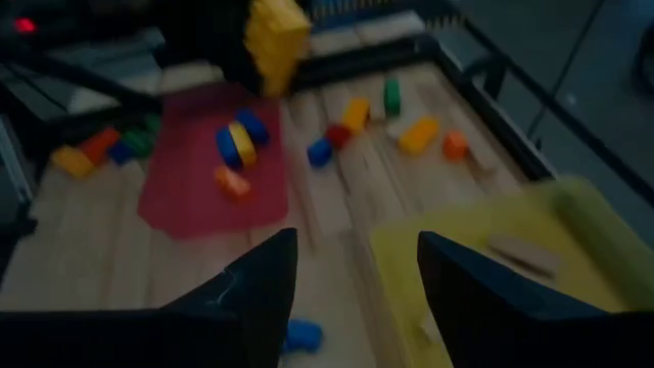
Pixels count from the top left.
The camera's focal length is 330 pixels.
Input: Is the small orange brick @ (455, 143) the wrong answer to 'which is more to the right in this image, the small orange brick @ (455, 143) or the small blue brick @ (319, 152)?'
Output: no
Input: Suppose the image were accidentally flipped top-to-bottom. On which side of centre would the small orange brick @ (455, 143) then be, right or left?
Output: right
